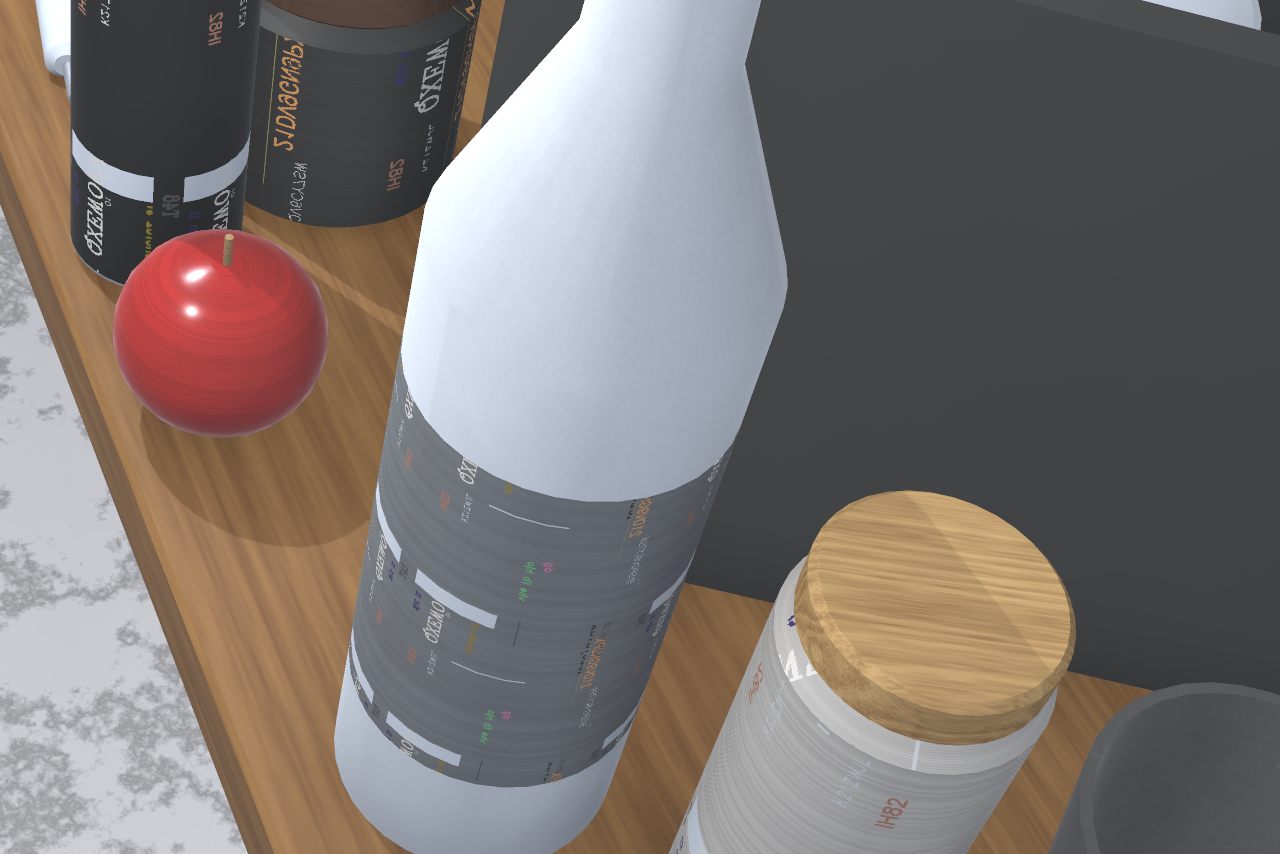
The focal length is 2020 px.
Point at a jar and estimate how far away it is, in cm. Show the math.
Position in the image: (888, 687)
Edge pixels: (755, 651), (1022, 763)
Span in pixels = √((1022 − 755)² + (763 − 651)²) = 290 px
True span ≈ 6.2 cm
Distance from the camera = focal length × true span / span in pixels = 2020 × 6.2 / 290 = 43.2 cm
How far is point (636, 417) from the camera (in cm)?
39.7
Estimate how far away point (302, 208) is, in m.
0.656
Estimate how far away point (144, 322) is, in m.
0.564
